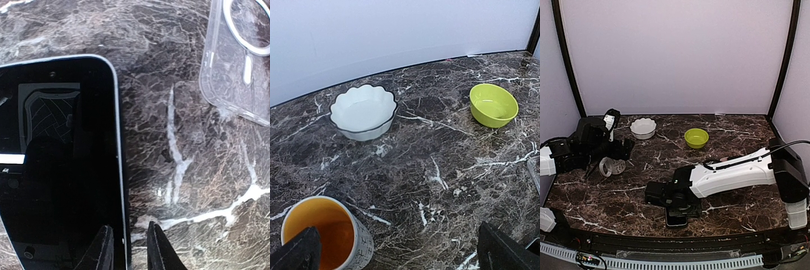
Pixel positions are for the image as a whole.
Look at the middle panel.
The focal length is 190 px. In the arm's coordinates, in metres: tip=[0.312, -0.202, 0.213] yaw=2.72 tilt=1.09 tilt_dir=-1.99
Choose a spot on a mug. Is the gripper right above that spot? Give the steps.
Mug: at (323, 232)
Where the gripper would land: (401, 258)
Offset right in the image ≈ -0.113 m
Offset up in the image ≈ 0.032 m
Image right, in the arm's axes = (cos(yaw), sin(yaw)) = (cos(2.72), sin(2.72)) = (-0.912, 0.409)
Image up, in the arm's axes = (-sin(yaw), cos(yaw)) = (-0.409, -0.912)
Move = offset right * image right + offset up * image up = -0.113 * (-0.912, 0.409) + 0.032 * (-0.409, -0.912) = (0.090, -0.075) m
Target = tip + move = (0.312, -0.202) + (0.090, -0.075) = (0.402, -0.277) m
Length of the move = sqrt(0.090^2 + (-0.075)^2) = 0.117 m
Lined up (within 0.02 m)? 0.117 >= 0.02, so no
